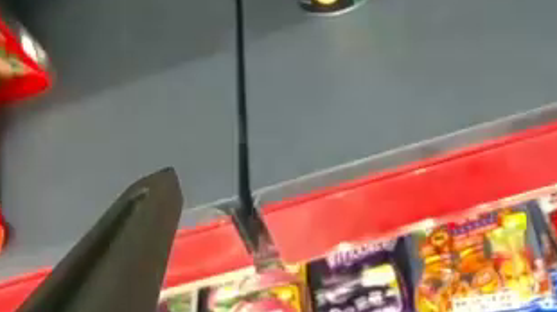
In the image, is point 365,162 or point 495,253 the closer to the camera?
point 365,162

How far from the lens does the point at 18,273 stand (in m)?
0.377

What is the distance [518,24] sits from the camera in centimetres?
34.2

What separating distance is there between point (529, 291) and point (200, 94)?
42.3cm

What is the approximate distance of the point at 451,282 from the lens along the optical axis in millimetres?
645

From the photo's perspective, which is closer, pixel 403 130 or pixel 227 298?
pixel 403 130

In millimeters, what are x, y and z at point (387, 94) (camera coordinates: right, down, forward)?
(64, -36, 346)

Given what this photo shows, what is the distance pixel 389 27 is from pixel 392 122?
0.274 feet

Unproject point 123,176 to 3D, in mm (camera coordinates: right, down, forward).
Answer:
(-97, 14, 393)

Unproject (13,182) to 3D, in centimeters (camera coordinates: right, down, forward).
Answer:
(-18.1, 2.0, 43.7)

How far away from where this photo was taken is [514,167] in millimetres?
303

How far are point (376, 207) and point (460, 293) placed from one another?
1.211 feet

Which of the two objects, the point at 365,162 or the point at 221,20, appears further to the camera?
the point at 221,20

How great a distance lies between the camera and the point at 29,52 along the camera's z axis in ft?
1.660

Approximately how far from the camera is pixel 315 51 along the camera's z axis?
397mm

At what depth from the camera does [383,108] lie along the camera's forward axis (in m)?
0.340

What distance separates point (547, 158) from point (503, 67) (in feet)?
0.197

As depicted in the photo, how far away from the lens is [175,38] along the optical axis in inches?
18.50

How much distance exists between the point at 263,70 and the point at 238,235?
0.119 meters

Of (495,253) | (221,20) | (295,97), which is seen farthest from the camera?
(495,253)

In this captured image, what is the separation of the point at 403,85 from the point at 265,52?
111 millimetres

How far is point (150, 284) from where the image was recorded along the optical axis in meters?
0.111

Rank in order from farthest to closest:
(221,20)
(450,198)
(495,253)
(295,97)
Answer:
(495,253) > (221,20) > (295,97) > (450,198)
